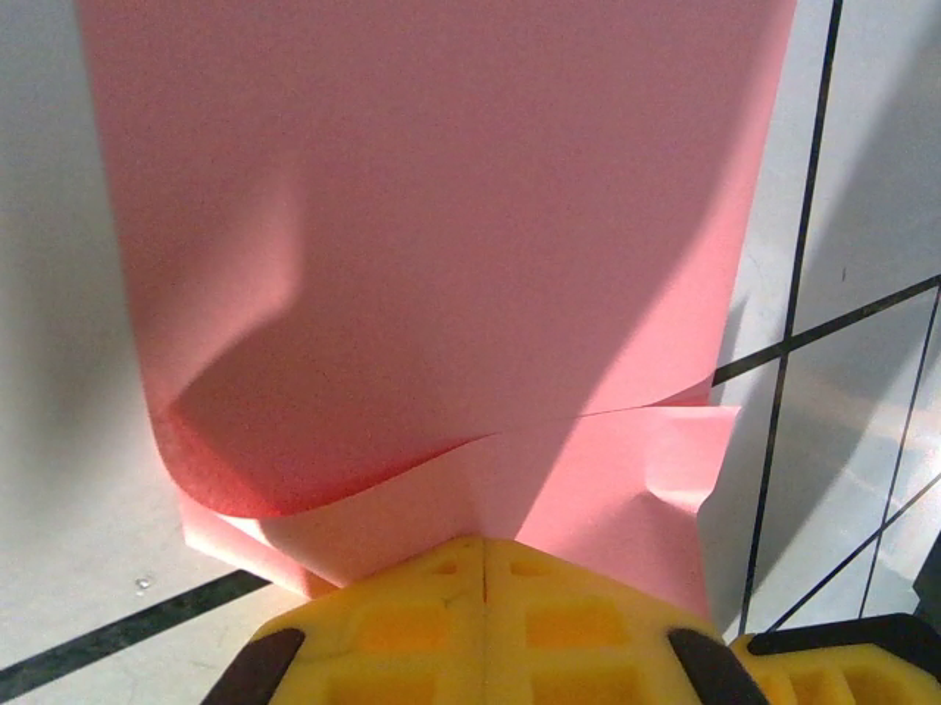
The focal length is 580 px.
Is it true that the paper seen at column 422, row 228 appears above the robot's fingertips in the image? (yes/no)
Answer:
yes
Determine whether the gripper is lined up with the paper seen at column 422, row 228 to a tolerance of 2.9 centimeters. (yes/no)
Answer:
no
